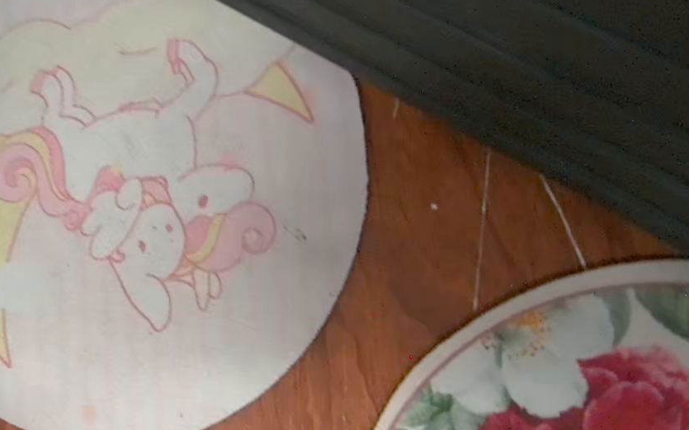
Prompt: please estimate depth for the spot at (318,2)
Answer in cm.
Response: The spot at (318,2) sits about 15.8cm away.

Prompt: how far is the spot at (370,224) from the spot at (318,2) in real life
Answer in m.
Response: roughly 0.066m

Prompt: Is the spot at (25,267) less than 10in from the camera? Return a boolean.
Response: true

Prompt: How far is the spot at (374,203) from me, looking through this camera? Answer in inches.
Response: It's roughly 7.5in from the lens.

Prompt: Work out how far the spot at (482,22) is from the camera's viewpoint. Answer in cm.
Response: Somewhere near 13.0cm.

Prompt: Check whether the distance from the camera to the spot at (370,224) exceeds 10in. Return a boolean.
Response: false

